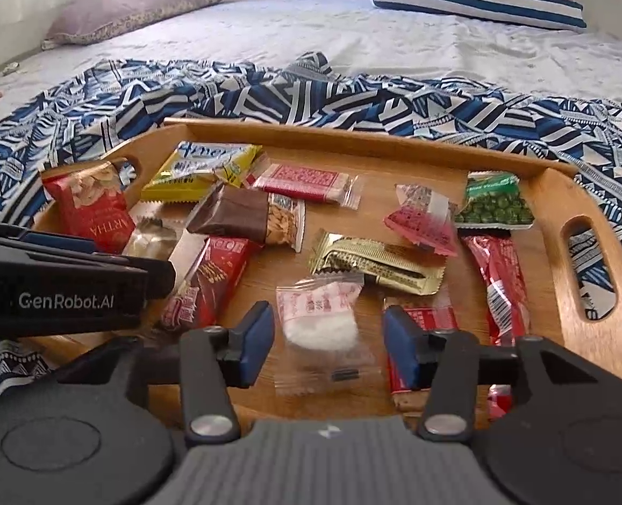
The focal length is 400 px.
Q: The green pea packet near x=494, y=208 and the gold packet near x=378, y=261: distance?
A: 0.089 metres
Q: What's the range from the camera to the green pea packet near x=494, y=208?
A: 0.235 metres
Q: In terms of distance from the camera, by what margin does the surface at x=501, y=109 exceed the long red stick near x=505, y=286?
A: 0.185 metres
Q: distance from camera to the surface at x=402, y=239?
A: 0.244 metres
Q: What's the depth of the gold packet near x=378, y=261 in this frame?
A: 0.212 metres
